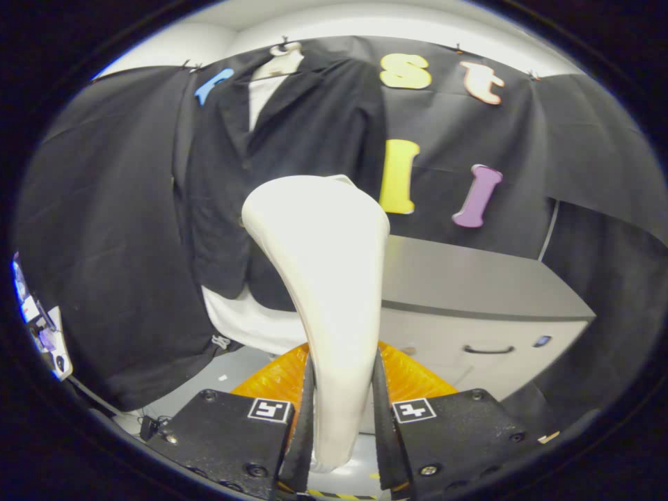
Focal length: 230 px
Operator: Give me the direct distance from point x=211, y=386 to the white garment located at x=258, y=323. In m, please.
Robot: It comes to 1.177 m.
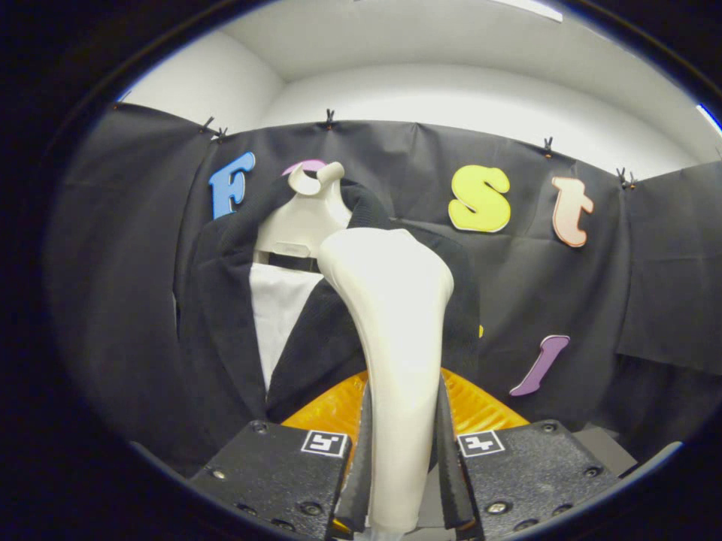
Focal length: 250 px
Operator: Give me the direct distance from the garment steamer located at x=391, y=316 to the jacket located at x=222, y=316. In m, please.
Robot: It comes to 0.216 m.
